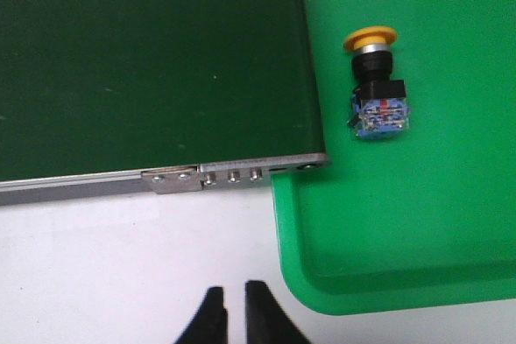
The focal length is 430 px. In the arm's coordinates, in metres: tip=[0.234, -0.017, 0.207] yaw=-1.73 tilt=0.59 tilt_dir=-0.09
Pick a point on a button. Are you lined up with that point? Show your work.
Button: at (376, 83)
Spot straight below the gripper: (241, 317)
Offset right in the image ≈ 0.092 m
Offset up in the image ≈ 0.148 m
Image right, in the arm's axes = (cos(yaw), sin(yaw)) = (cos(-1.73), sin(-1.73)) = (-0.159, -0.987)
Image up, in the arm's axes = (-sin(yaw), cos(yaw)) = (0.987, -0.159)
Move = offset right × image right + offset up × image up = 0.092 × (-0.159, -0.987) + 0.148 × (0.987, -0.159) = (0.131, -0.114) m
Goal = tip + move = (0.234, -0.017) + (0.131, -0.114) = (0.365, -0.131) m
Length of the move = √(0.131² + (-0.114)²) = 0.174 m
Lined up (within 0.02 m)? 0.174 ≥ 0.02, so no
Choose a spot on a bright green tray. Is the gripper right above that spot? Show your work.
Bright green tray: at (446, 228)
Spot straight below the gripper: (241, 317)
Offset right in the image ≈ 0.141 m
Offset up in the image ≈ 0.051 m
Image right, in the arm's axes = (cos(yaw), sin(yaw)) = (cos(-1.73), sin(-1.73)) = (-0.159, -0.987)
Image up, in the arm's axes = (-sin(yaw), cos(yaw)) = (0.987, -0.159)
Move = offset right × image right + offset up × image up = 0.141 × (-0.159, -0.987) + 0.051 × (0.987, -0.159) = (0.028, -0.147) m
Goal = tip + move = (0.234, -0.017) + (0.028, -0.147) = (0.262, -0.164) m
Length of the move = √(0.028² + (-0.147)²) = 0.150 m
Lined up (within 0.02 m)? 0.150 ≥ 0.02, so no
